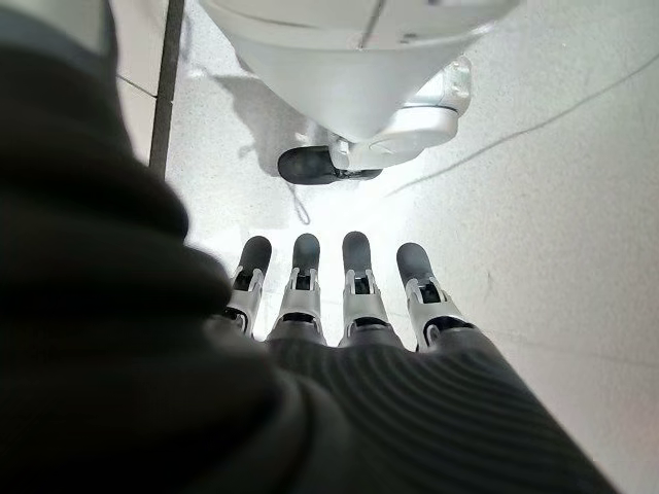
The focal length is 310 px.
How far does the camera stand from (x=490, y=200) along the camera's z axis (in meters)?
0.508

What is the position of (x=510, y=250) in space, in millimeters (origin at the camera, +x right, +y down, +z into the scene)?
(353, -1, 517)

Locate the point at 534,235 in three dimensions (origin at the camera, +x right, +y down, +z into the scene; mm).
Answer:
(392, -27, 512)

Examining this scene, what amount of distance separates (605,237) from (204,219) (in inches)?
27.21

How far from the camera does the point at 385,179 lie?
0.516 metres

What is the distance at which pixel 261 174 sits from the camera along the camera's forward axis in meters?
0.528

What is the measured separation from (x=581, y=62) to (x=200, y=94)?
0.633 meters

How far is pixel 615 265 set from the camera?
0.511m

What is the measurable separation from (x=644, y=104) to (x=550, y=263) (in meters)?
0.317

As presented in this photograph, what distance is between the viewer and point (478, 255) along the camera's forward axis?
52.2 centimetres

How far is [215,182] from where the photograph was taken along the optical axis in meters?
0.531

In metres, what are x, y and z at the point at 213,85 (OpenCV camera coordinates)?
(-0.148, -0.274, 0.504)

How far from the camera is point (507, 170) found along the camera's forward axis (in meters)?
0.501

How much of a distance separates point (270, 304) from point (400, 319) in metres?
0.240

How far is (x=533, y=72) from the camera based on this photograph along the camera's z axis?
0.486m

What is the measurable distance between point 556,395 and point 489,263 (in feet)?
0.910

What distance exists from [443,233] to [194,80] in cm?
49.1

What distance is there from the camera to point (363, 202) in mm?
526
